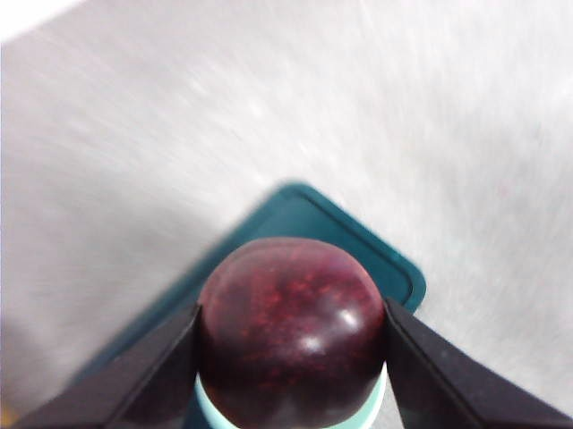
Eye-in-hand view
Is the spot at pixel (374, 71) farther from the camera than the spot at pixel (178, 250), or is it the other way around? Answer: The spot at pixel (374, 71) is the farther one.
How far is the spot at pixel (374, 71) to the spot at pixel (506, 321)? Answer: I'd say 31.2 cm.
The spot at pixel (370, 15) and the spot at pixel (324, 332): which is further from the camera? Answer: The spot at pixel (370, 15) sits farther back.
